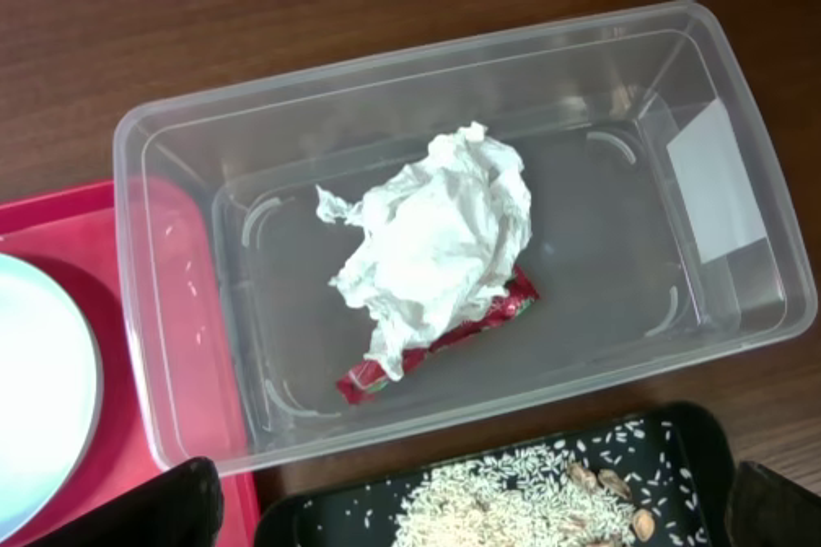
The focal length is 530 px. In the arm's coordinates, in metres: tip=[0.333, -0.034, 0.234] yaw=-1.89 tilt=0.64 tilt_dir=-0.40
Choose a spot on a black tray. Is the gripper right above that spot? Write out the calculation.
Black tray: pixel (318, 544)
Spot straight below the gripper: (453, 426)
Gap right in the picture ≈ -0.080 m
Gap up in the picture ≈ -0.070 m
Picture right, in the arm's axes = (cos(yaw), sin(yaw)) = (cos(-1.89), sin(-1.89)) = (-0.314, -0.949)
Picture up, in the arm's axes = (-sin(yaw), cos(yaw)) = (0.949, -0.314)
Move = gap right × picture right + gap up × picture up = -0.080 × (-0.314, -0.949) + (-0.070) × (0.949, -0.314) = (-0.041, 0.098) m
New position = tip + move = (0.333, -0.034) + (-0.041, 0.098) = (0.292, 0.064) m
Distance to move = √((-0.041)² + 0.098²) = 0.106 m
Lined up (within 0.02 m)? 0.106 ≥ 0.02, so no
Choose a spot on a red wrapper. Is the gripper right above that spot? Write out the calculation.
Red wrapper: pixel (365, 380)
Spot straight below the gripper: (453, 426)
Gap right in the picture ≈ -0.053 m
Gap up in the picture ≈ 0.028 m
Picture right, in the arm's axes = (cos(yaw), sin(yaw)) = (cos(-1.89), sin(-1.89)) = (-0.314, -0.949)
Picture up, in the arm's axes = (-sin(yaw), cos(yaw)) = (0.949, -0.314)
Move = gap right × picture right + gap up × picture up = -0.053 × (-0.314, -0.949) + 0.028 × (0.949, -0.314) = (0.043, 0.042) m
New position = tip + move = (0.333, -0.034) + (0.043, 0.042) = (0.376, 0.008) m
Distance to move = √(0.043² + 0.042²) = 0.060 m
Lined up (within 0.02 m)? 0.060 ≥ 0.02, so no
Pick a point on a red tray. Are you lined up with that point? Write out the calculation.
Red tray: pixel (52, 228)
Spot straight below the gripper: (453, 426)
Gap right in the picture ≈ -0.267 m
Gap up in the picture ≈ 0.126 m
Picture right, in the arm's axes = (cos(yaw), sin(yaw)) = (cos(-1.89), sin(-1.89)) = (-0.314, -0.949)
Picture up, in the arm's axes = (-sin(yaw), cos(yaw)) = (0.949, -0.314)
Move = gap right × picture right + gap up × picture up = -0.267 × (-0.314, -0.949) + 0.126 × (0.949, -0.314) = (0.203, 0.214) m
New position = tip + move = (0.333, -0.034) + (0.203, 0.214) = (0.536, 0.180) m
Distance to move = √(0.203² + 0.214²) = 0.295 m
Lined up (within 0.02 m)? 0.295 ≥ 0.02, so no
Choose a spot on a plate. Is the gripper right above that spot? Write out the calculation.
Plate: pixel (28, 352)
Spot straight below the gripper: (453, 426)
Gap right in the picture ≈ -0.266 m
Gap up in the picture ≈ 0.044 m
Picture right, in the arm's axes = (cos(yaw), sin(yaw)) = (cos(-1.89), sin(-1.89)) = (-0.314, -0.949)
Picture up, in the arm's axes = (-sin(yaw), cos(yaw)) = (0.949, -0.314)
Move = gap right × picture right + gap up × picture up = -0.266 × (-0.314, -0.949) + 0.044 × (0.949, -0.314) = (0.125, 0.239) m
New position = tip + move = (0.333, -0.034) + (0.125, 0.239) = (0.458, 0.205) m
Distance to move = √(0.125² + 0.239²) = 0.270 m
Lined up (within 0.02 m)? 0.270 ≥ 0.02, so no
